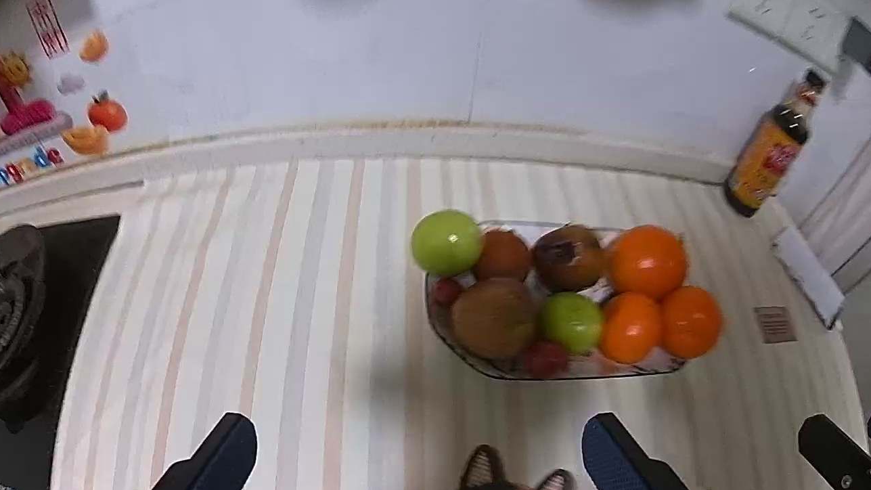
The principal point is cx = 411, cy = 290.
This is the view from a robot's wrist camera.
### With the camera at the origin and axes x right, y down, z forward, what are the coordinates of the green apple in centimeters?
(2.3, -4.2, 31.7)

